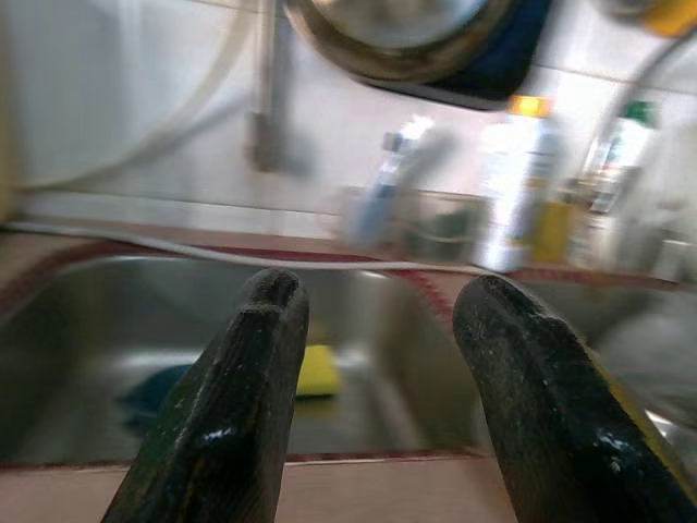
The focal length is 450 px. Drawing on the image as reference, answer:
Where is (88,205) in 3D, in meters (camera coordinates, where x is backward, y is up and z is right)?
(-0.541, 0.067, -0.324)

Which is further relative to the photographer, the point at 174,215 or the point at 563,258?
the point at 563,258

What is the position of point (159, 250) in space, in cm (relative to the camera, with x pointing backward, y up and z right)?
(-50.5, 1.1, -22.0)

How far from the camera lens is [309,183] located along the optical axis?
585 millimetres

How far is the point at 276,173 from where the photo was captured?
1.877 feet

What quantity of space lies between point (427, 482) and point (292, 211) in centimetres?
42.4

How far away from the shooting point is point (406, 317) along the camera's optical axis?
1.701ft

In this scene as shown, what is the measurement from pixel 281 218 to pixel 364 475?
41.6 centimetres

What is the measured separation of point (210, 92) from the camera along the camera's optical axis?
521 millimetres

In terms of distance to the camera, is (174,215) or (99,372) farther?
(174,215)

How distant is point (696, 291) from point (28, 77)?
914 millimetres

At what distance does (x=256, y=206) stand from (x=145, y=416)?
28.2 cm

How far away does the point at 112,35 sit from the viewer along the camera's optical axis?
0.485 m

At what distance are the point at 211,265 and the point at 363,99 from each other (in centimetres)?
28.0

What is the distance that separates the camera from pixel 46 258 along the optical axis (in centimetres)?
42.9

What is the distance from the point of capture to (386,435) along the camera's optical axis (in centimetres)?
48.3

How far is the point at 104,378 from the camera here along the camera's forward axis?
0.480 metres

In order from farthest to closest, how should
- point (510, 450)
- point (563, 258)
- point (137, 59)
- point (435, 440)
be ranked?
point (563, 258) > point (137, 59) > point (435, 440) > point (510, 450)

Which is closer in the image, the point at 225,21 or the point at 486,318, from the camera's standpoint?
the point at 486,318

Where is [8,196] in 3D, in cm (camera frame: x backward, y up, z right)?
(-47.4, 6.8, -37.1)

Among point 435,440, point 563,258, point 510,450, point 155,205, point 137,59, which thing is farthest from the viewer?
point 563,258

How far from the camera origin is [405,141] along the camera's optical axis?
1.680 ft

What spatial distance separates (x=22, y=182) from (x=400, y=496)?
1.794 feet
